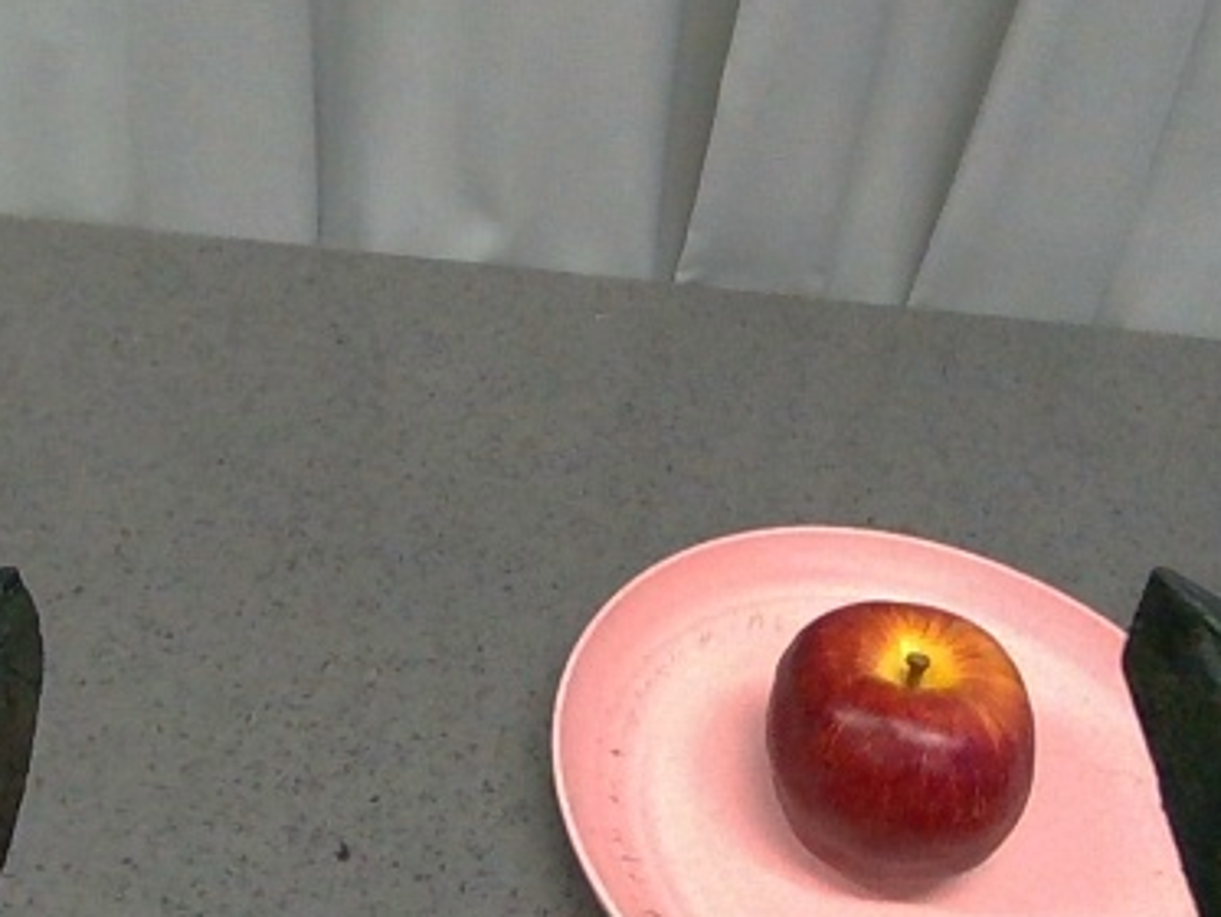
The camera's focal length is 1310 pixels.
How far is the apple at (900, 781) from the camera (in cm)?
38.2
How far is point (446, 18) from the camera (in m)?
0.67
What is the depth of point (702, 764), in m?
0.44
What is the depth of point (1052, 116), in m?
0.64
